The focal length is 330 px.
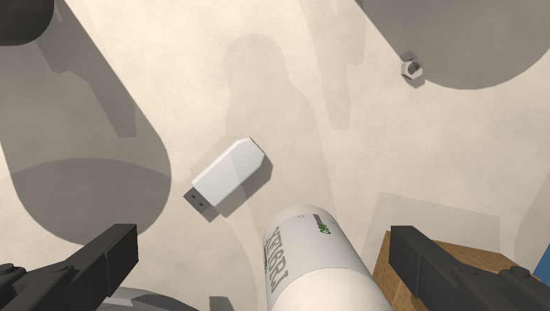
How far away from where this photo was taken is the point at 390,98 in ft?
0.616

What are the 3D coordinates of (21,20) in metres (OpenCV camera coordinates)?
(-0.112, -0.059, 0.144)

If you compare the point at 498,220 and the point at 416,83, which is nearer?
the point at 416,83

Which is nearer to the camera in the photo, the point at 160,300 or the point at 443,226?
the point at 160,300

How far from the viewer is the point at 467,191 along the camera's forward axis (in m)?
0.202

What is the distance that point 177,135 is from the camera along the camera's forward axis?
0.600 ft

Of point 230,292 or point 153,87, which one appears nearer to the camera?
point 153,87

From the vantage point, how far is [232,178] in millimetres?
181

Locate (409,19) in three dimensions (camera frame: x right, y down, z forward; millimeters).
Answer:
(72, -73, 180)

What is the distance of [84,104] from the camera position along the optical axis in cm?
17.6

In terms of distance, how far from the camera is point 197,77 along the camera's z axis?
0.583ft

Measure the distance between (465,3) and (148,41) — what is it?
0.558 ft

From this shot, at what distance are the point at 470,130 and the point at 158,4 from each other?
0.609ft

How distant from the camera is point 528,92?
19.3 cm

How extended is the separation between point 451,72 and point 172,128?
0.157m

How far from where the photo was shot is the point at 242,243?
198 mm

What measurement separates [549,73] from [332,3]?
0.430ft
